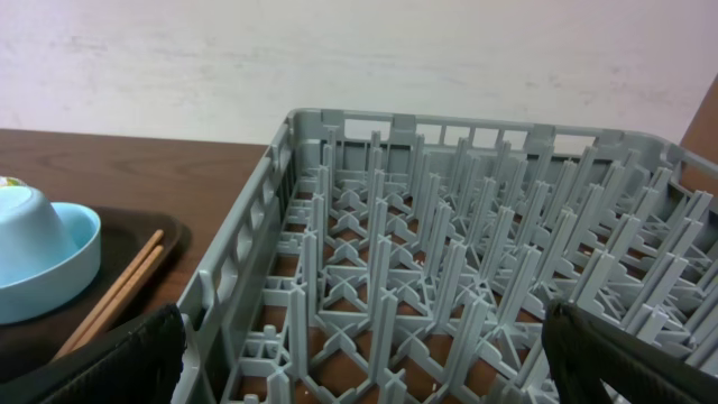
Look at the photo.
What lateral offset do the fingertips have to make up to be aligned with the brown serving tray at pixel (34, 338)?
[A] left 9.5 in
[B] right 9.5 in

A

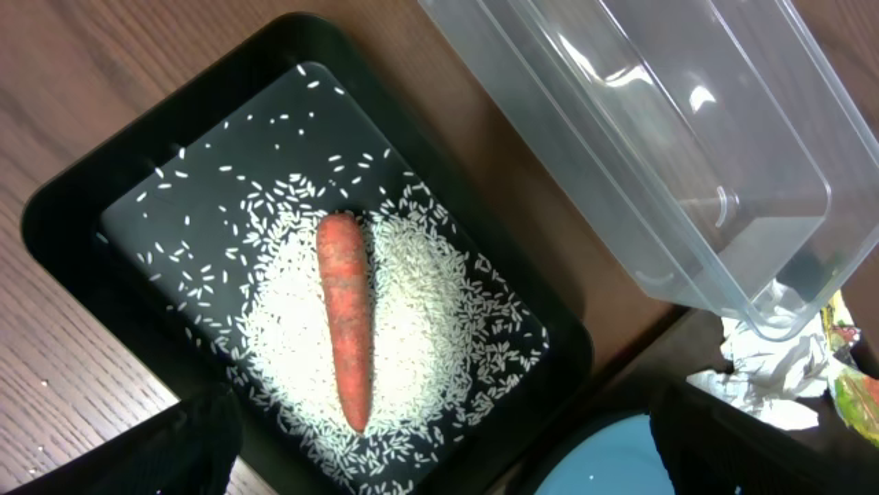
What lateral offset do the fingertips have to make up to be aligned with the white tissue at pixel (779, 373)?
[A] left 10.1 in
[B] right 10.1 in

B

